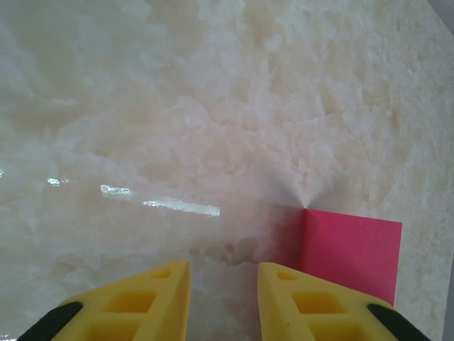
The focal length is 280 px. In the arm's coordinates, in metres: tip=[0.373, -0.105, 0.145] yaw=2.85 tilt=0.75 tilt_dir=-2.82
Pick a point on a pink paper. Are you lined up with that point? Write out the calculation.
Pink paper: pixel (350, 251)
Spot straight below the gripper: (113, 213)
Error right in the picture ~ 0.198 m
Error up in the picture ~ -0.048 m
Picture right, in the arm's axes = (cos(yaw), sin(yaw)) = (cos(2.85), sin(2.85)) = (-0.958, 0.287)
Picture up, in the arm's axes = (-sin(yaw), cos(yaw)) = (-0.287, -0.958)
Move = error right * picture right + error up * picture up = 0.198 * (-0.958, 0.287) + (-0.048) * (-0.287, -0.958) = (-0.176, 0.103) m
Goal = tip + move = (0.373, -0.105) + (-0.176, 0.103) = (0.197, -0.002) m
Length of the move = sqrt((-0.176)**2 + 0.103**2) = 0.204 m
Lined up (within 0.02 m)? 0.204 >= 0.02, so no
